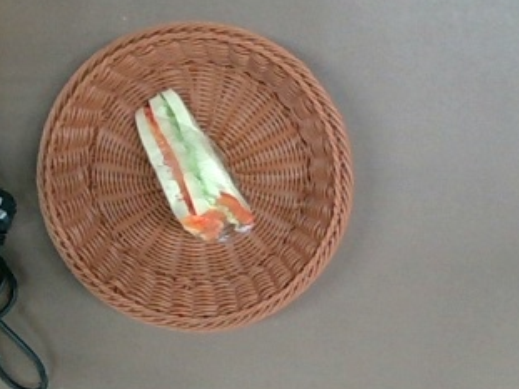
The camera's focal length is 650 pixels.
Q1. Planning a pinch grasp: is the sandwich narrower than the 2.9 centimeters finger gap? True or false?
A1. False

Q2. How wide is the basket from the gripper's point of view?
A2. Approximately 29.2 centimeters.

